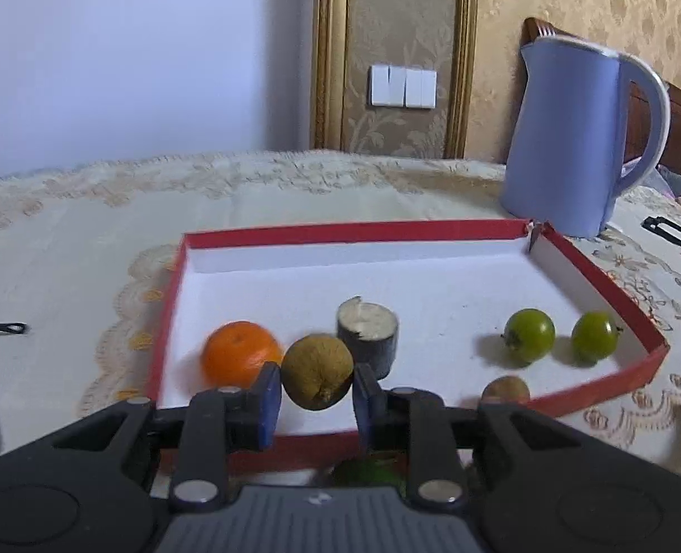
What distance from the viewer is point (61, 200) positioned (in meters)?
0.431

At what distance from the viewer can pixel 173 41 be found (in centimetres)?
71.7

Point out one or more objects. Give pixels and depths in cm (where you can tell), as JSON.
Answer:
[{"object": "round brown fruit", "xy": [317, 379]}, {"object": "red-rimmed white tray", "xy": [353, 232], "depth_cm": 32.5}]

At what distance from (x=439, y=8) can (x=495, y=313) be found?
32.69 inches

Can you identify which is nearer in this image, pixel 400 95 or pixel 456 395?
pixel 456 395

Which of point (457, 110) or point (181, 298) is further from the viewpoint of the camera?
point (457, 110)

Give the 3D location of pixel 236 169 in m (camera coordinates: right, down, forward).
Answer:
(-0.141, -0.146, 0.544)

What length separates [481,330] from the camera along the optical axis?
0.899 feet

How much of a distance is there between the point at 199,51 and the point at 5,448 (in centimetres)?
83.1

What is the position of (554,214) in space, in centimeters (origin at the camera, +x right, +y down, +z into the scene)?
(24.9, -7.0, 43.7)

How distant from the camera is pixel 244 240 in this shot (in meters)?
0.307

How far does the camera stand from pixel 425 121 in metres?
0.930

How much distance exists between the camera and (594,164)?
1.312 feet

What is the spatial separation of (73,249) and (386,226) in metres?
0.286

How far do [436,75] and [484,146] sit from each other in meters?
0.280

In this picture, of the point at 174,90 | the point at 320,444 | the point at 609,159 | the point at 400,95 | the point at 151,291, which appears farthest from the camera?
the point at 400,95

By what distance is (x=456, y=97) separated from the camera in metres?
0.924

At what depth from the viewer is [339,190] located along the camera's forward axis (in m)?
0.492
